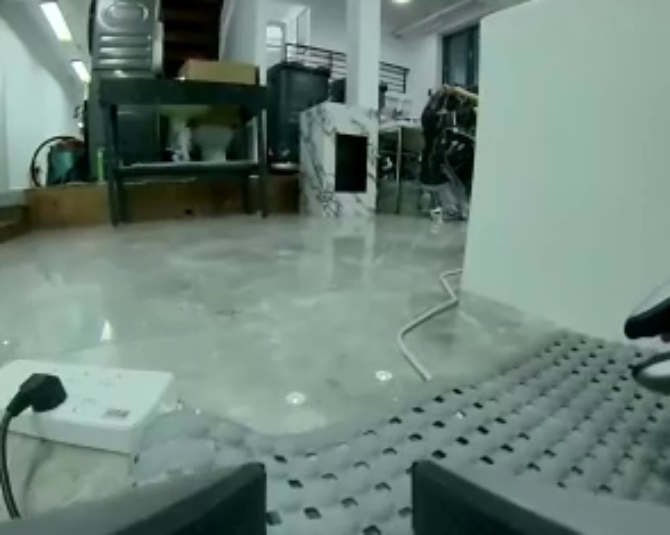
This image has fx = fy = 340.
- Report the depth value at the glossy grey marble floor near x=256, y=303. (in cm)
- 58.7 cm.
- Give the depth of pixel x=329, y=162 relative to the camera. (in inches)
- 87.2 in.
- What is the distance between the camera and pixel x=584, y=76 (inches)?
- 16.9 in.
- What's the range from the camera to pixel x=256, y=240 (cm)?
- 126.5 cm.
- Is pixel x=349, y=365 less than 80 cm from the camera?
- Yes.
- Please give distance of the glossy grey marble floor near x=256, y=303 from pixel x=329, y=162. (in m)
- 1.795 m.
